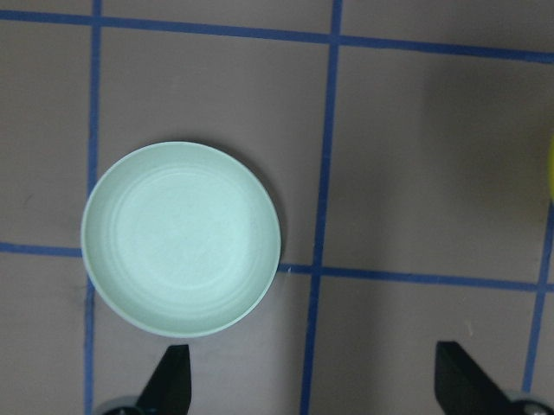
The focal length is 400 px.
Would you mind estimating how wide the green plate is? A rough figure will do. -> 22 centimetres
Depth estimate for the green plate, please. A rough figure will do. -> 46 centimetres
